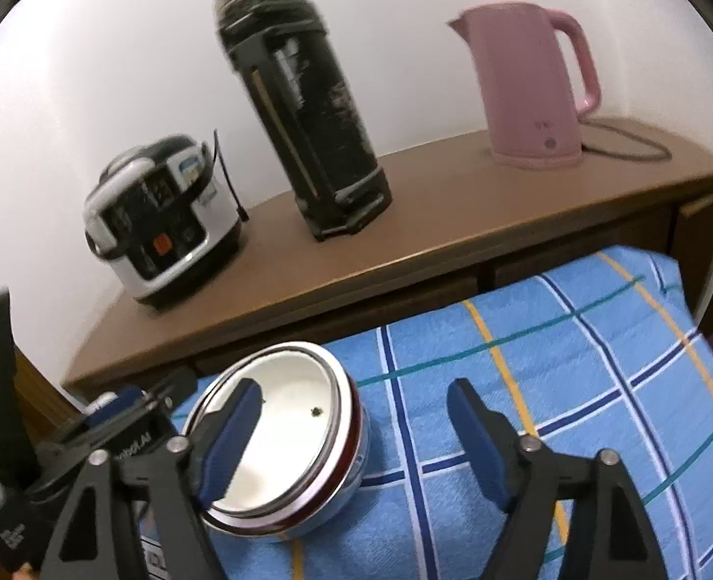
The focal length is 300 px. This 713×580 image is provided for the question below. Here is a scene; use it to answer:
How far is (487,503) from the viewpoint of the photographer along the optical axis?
0.12 meters

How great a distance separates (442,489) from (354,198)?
0.889ft

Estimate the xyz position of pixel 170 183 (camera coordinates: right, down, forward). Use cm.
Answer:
(-22.0, -13.0, 29.4)

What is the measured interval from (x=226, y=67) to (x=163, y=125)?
18.1 centimetres

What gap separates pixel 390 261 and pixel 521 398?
151mm

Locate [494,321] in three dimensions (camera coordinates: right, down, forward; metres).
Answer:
(0.110, 0.024, 0.220)

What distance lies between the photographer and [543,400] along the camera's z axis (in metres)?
0.16

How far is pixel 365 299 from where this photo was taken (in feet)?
0.88

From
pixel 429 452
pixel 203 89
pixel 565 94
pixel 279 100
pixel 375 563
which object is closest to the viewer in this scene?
pixel 375 563

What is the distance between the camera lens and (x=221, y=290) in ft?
1.09

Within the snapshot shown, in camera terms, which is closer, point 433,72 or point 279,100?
point 279,100

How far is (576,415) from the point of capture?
0.14 metres

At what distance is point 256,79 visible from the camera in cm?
21.1

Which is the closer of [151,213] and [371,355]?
[371,355]

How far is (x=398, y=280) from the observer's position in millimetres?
261

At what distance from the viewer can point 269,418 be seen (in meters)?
0.19

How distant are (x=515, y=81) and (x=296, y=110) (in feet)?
0.86

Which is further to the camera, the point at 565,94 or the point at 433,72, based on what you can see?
the point at 433,72

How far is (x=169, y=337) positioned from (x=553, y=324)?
0.38 metres

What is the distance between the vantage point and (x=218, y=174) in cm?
38.2

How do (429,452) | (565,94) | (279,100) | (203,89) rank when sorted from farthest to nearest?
(203,89), (565,94), (279,100), (429,452)

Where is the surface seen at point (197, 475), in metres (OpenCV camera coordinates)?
(-0.043, 0.049, 0.061)

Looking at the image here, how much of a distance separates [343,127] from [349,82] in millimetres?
310
